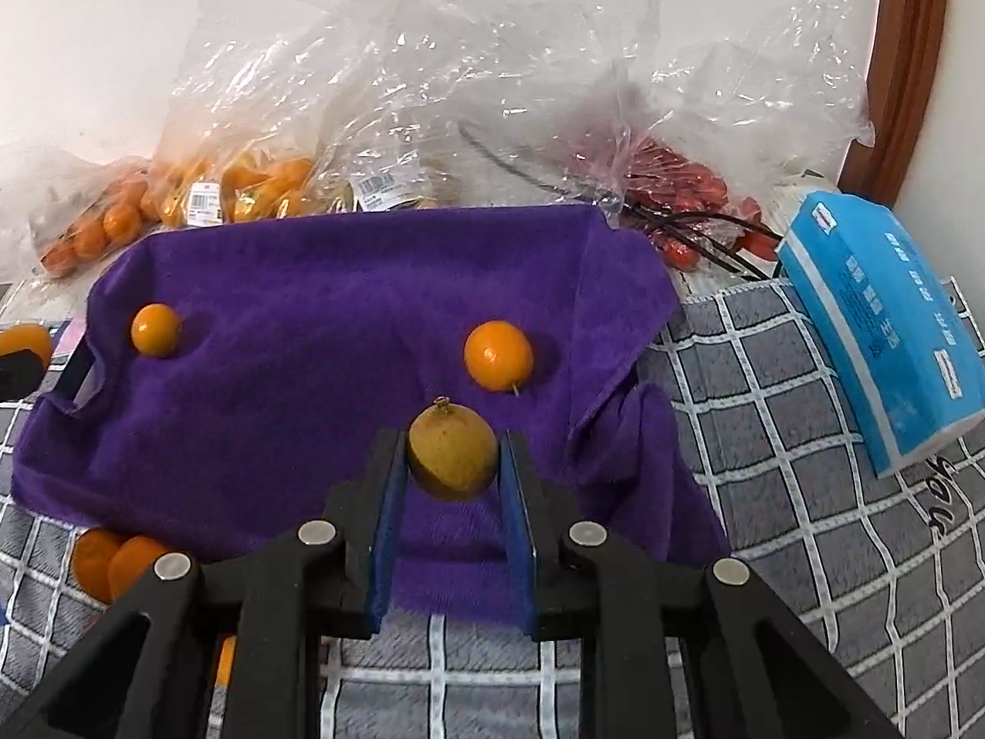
Question: How much is the width of the yellowish round fruit?
Answer: Approximately 0.024 m

Question: Depth reading at the purple cloth?
Answer: Approximately 0.254 m

Question: From where this photo was taken, how far away is the yellowish round fruit?
Answer: Approximately 0.110 m

